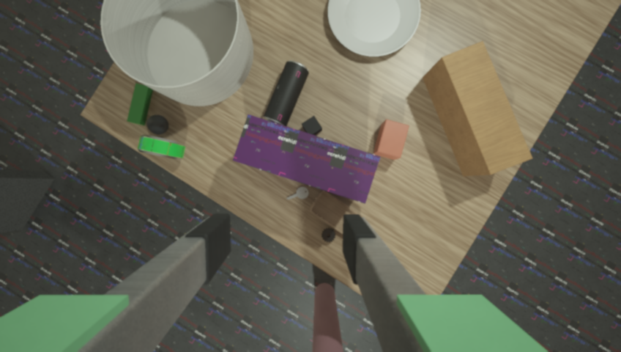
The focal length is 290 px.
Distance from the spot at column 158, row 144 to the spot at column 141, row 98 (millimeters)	147 millimeters
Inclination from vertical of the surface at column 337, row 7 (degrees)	65 degrees
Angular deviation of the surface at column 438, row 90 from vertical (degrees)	0 degrees
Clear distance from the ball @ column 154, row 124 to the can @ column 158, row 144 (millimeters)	8 millimeters
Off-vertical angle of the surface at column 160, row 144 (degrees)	67 degrees
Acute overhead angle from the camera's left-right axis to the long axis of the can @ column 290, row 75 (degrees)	67 degrees
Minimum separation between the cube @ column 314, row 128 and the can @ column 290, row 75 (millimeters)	27 millimeters
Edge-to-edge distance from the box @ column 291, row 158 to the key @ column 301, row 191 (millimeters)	8 millimeters
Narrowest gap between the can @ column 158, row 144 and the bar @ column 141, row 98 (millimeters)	44 millimeters
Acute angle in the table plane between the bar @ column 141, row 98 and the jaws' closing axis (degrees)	78 degrees
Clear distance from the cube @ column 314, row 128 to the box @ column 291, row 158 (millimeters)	13 millimeters
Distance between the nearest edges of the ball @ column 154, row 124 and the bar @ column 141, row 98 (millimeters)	20 millimeters
